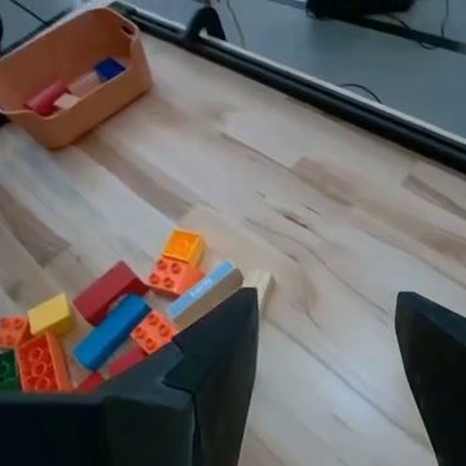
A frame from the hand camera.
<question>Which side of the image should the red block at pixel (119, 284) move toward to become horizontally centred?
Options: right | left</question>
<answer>right</answer>
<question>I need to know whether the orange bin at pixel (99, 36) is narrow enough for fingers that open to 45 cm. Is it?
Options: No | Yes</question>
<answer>Yes</answer>
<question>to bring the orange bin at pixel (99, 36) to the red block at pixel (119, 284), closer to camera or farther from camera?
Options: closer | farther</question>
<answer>closer</answer>
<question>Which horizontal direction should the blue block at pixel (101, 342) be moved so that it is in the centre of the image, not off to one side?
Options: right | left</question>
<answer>right</answer>
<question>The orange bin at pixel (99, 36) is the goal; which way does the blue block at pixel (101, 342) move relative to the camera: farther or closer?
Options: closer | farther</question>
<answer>farther</answer>
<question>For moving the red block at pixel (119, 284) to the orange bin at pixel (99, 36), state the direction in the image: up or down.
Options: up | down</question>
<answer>up</answer>
